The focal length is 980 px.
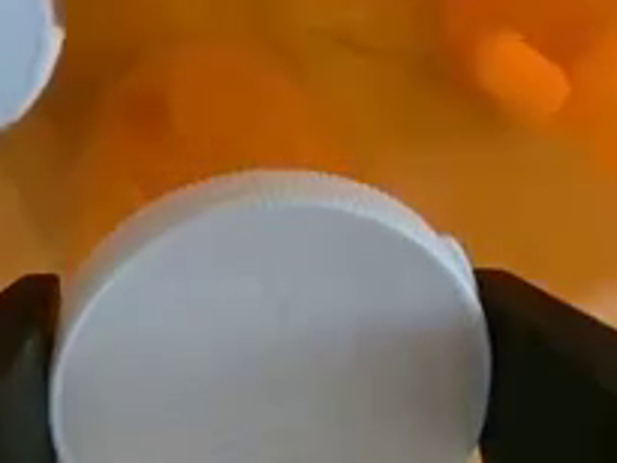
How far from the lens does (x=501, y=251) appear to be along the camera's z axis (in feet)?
0.620

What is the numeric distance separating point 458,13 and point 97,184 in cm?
6.8

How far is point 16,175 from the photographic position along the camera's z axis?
161 mm

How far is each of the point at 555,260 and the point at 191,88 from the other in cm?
7.7

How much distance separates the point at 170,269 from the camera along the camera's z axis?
0.091 m

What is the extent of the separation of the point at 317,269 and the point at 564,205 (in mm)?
106

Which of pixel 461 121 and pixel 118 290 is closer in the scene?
pixel 118 290

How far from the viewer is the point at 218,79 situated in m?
0.165

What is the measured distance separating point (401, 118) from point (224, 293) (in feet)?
0.294

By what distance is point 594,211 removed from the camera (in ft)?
0.627

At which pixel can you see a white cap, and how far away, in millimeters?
[272, 371], 96 millimeters

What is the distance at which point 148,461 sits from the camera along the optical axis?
0.097 m

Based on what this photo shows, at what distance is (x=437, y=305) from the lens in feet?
0.319

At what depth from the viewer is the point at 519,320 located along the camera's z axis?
0.096 m

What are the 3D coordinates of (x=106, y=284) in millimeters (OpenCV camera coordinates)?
(-19, 5, 90)

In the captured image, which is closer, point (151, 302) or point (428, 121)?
point (151, 302)

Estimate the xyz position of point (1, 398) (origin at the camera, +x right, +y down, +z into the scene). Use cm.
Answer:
(-2.5, 1.4, 7.8)
